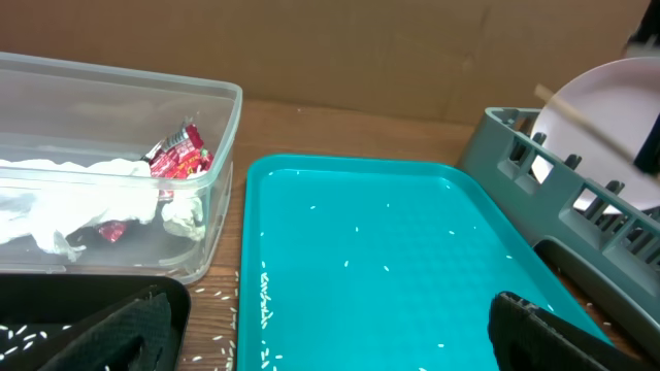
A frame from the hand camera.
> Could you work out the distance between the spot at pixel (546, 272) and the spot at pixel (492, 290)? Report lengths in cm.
Approximately 6.7 cm
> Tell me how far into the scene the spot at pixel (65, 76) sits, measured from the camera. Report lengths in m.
Approximately 0.327 m
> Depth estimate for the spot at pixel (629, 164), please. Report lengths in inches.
Approximately 15.4 in
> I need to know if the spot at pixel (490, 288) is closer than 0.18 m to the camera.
No
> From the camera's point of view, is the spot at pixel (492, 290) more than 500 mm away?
No
